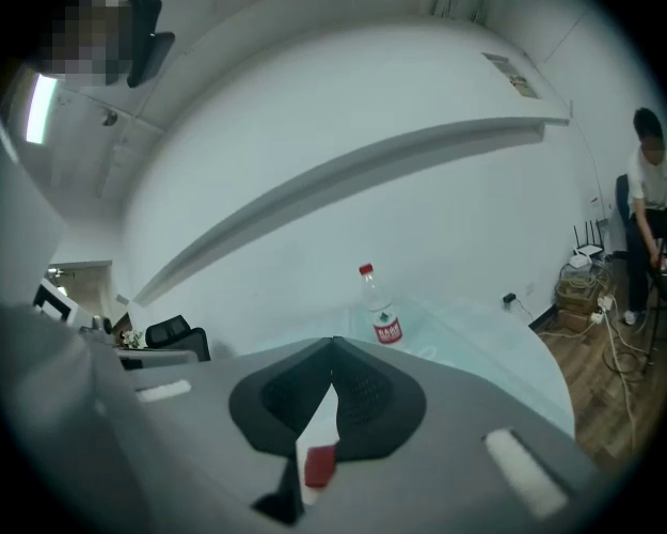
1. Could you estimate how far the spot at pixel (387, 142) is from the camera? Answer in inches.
Around 27 in.
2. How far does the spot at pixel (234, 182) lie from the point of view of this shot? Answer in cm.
Around 84 cm.
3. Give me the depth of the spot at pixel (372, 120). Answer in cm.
Around 64 cm.
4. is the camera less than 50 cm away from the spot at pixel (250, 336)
No.
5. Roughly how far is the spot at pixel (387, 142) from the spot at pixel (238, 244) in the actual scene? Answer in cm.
Around 112 cm.
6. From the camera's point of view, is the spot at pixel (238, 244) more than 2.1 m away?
No.
